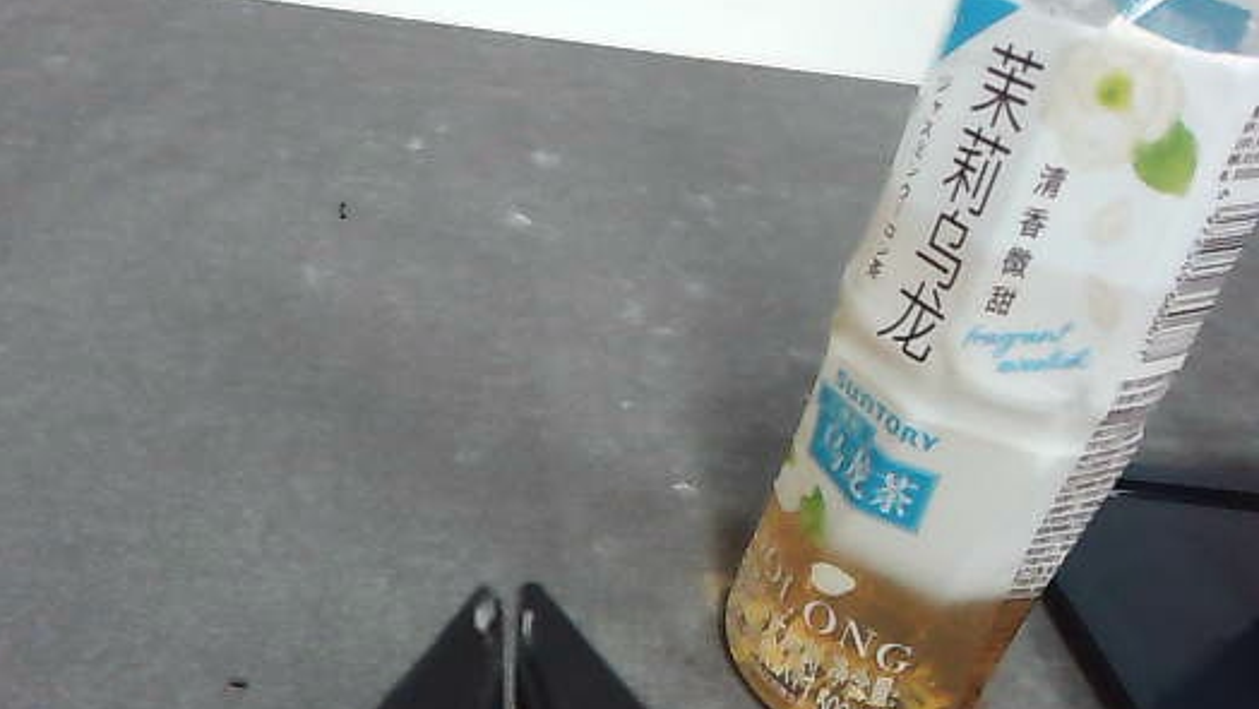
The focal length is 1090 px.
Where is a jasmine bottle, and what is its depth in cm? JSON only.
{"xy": [998, 311], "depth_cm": 19.1}
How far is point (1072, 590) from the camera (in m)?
0.31
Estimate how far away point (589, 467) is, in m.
0.34
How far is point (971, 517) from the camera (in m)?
0.21
